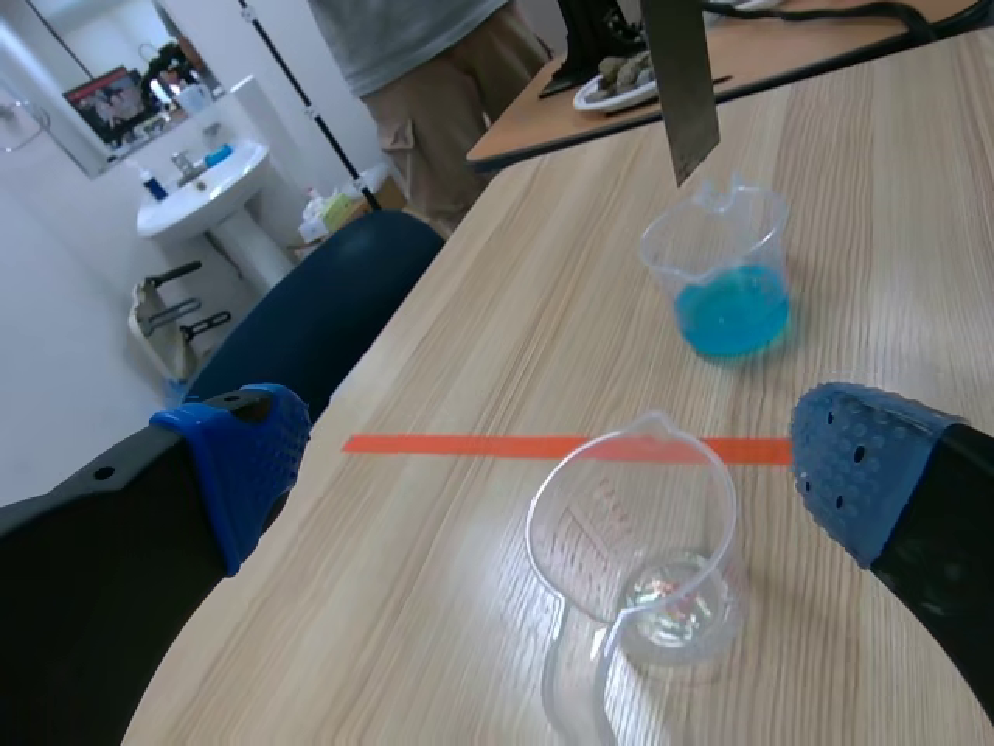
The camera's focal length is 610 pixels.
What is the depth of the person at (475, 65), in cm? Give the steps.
Actual size ≈ 37.7 cm
Edges: (373, 119), (531, 37)
Size in the image = √((531 − 373)² + (119 − 37)²) = 178 px
Distance from the camera = focal length × actual size ÷ size in the image = 610 × 37.7 ÷ 178 = 129.2 cm
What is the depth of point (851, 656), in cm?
26.3
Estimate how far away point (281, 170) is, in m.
2.390
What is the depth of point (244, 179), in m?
2.230
